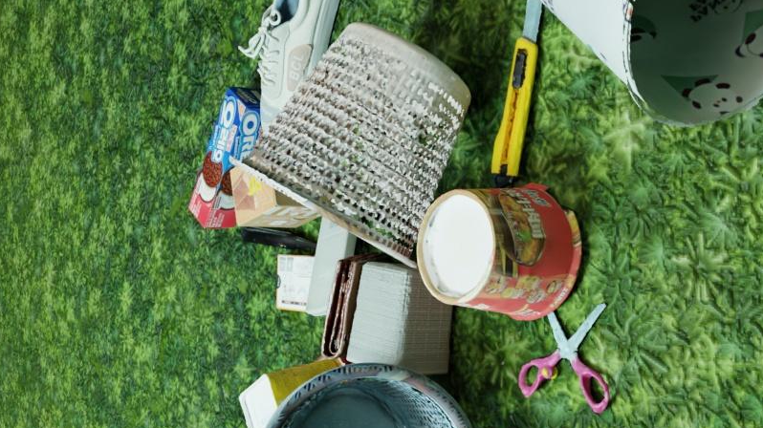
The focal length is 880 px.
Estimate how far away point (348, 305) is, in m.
1.015
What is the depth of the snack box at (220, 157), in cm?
126.6
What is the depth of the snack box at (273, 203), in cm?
114.0
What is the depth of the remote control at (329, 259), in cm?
107.7
